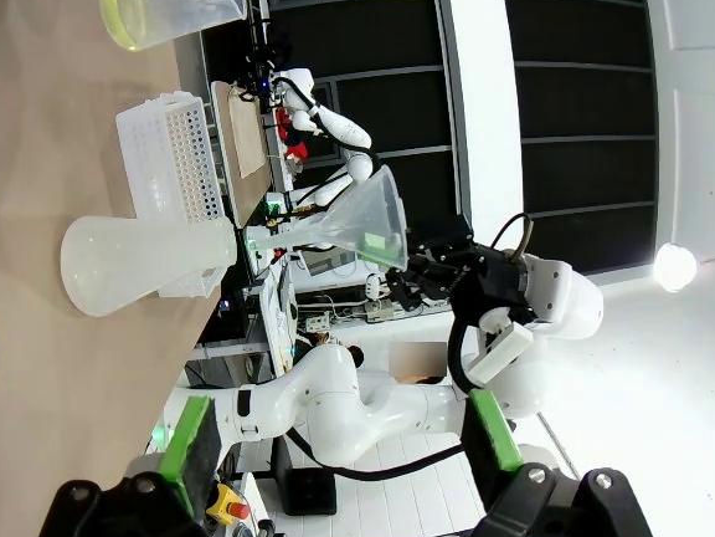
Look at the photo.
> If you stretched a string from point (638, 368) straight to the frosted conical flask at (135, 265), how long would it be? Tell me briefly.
Estimated: 4.35 m.
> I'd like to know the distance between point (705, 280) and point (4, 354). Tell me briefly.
5.81 m or so.
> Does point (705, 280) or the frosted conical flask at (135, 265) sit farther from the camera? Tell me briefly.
The farther one is point (705, 280).
